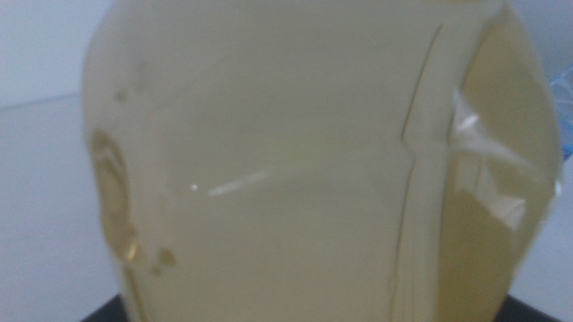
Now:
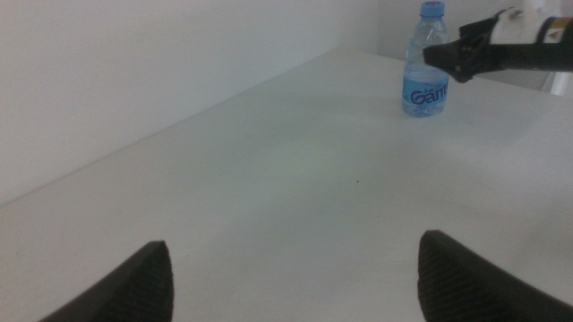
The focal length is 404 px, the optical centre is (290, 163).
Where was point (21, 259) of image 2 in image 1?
out of view
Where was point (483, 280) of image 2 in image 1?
on the gripper
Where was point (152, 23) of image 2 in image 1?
out of view
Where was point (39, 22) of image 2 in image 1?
out of view
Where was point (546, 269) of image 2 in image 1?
out of view
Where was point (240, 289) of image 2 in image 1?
out of view
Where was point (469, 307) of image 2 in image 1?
on the gripper
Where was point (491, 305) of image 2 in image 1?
on the gripper
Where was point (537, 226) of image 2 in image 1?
out of view
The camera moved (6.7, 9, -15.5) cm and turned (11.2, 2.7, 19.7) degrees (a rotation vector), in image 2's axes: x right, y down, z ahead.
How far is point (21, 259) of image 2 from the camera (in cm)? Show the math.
Same point in image 1: out of view, so can't triangulate
Depth by eye ≈ 47.4 cm
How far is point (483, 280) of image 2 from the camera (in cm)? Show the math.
Same point in image 1: it moves with the camera, so can't triangulate
Depth by eye ≈ 8.7 cm
